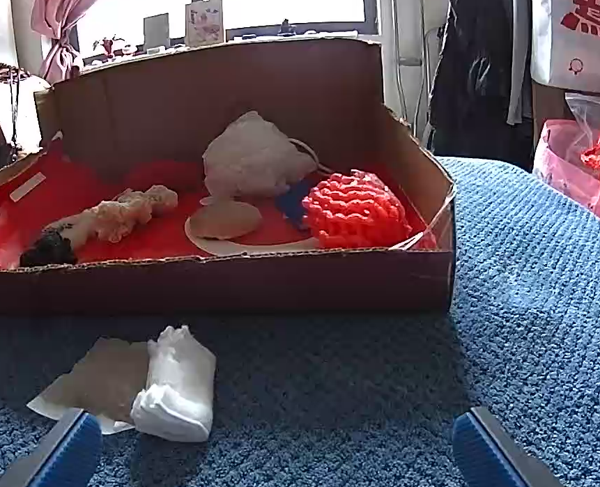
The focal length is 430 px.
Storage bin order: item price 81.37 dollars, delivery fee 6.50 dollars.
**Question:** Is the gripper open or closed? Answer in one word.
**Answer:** Open

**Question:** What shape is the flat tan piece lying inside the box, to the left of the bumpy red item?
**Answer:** Oval

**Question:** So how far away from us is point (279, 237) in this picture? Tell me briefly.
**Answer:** Depth: 12.1in.

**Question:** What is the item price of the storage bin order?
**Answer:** The item price is 81.37 dollars.

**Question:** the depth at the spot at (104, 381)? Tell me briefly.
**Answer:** Close to 7.1in.

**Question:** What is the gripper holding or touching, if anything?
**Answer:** The gripper isn't holding anything.

